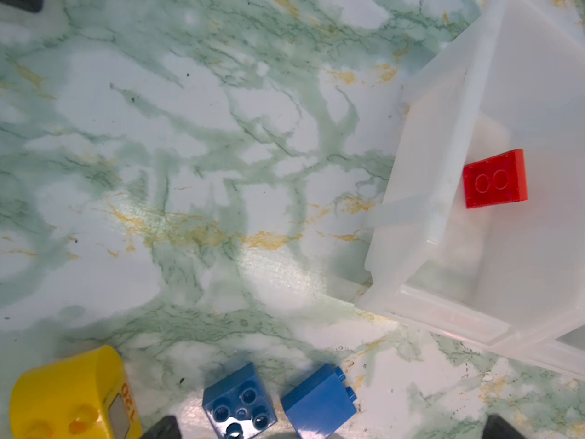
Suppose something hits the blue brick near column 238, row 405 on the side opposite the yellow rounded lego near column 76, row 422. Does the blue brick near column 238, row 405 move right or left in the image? Left
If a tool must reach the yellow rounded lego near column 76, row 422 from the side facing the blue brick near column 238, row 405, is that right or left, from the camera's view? Right
